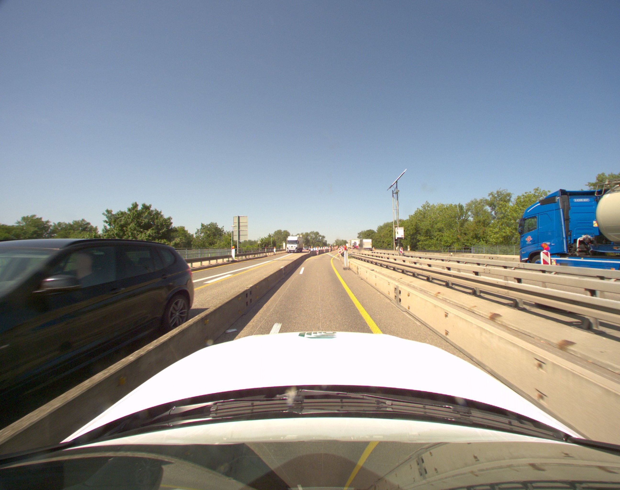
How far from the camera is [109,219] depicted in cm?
2385

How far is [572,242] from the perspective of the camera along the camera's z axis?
9.89 meters

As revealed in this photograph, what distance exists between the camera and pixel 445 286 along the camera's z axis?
764 cm

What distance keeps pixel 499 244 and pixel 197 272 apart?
4073 centimetres

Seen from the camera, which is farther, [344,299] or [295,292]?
[295,292]

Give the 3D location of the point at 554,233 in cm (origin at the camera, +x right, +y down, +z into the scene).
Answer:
(1107, -48, 1068)

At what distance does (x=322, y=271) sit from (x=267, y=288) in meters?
6.26

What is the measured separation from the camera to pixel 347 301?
6.26m

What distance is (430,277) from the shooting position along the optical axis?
9144 mm

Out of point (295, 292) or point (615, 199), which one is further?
point (615, 199)

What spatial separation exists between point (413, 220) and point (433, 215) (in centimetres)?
536

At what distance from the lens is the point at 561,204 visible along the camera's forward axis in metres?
10.4

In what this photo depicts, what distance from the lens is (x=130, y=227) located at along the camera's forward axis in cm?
2401

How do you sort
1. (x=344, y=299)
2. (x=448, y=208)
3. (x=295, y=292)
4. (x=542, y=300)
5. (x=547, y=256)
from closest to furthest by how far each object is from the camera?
(x=542, y=300) < (x=344, y=299) < (x=295, y=292) < (x=547, y=256) < (x=448, y=208)

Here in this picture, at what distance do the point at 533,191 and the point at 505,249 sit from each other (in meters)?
8.79

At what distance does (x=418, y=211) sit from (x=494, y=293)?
57.9m

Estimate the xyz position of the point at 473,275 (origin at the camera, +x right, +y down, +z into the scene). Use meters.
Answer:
(4.19, 0.82, 6.11)

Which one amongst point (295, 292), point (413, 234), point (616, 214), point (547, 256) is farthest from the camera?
point (413, 234)

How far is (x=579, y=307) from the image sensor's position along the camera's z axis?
143 inches

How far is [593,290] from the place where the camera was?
3.80m

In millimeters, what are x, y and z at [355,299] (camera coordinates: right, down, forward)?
(1128, 1535, 6402)

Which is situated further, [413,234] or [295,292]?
[413,234]

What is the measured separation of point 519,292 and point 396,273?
6772mm
